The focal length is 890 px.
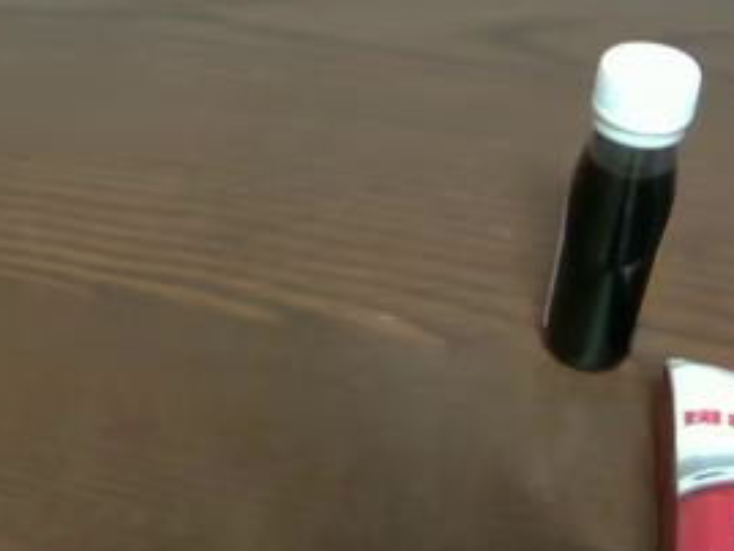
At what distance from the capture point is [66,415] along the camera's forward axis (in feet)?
1.00

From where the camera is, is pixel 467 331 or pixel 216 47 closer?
pixel 467 331

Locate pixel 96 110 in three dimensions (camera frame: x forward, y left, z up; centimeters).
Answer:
(44.9, 14.0, 8.5)

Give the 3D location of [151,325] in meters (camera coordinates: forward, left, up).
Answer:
(0.337, 0.082, -0.019)

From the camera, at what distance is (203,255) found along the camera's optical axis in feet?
1.20

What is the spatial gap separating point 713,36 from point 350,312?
0.30 m

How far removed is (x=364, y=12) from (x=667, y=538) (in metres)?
0.37

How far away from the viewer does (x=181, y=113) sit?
1.467 ft

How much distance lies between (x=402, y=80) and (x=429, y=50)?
0.04 m

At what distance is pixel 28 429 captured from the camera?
0.30 meters

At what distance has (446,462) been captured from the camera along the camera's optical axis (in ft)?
0.96

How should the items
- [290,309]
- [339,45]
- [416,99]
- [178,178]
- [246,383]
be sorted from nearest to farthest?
[246,383] → [290,309] → [178,178] → [416,99] → [339,45]

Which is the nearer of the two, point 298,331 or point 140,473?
point 140,473

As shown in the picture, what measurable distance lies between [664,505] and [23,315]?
23.7 cm

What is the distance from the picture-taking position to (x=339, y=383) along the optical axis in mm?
317

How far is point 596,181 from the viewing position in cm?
27.3

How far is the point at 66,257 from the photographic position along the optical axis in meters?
0.36

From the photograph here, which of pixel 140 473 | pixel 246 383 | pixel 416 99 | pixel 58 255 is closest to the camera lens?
pixel 140 473

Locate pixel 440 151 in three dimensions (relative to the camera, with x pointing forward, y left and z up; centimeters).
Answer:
(42.2, -3.5, 6.0)

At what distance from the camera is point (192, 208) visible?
15.34 inches

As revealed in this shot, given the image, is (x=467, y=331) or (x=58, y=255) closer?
(x=467, y=331)

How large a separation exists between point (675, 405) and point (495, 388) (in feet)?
0.21

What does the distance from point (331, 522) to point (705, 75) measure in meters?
0.33
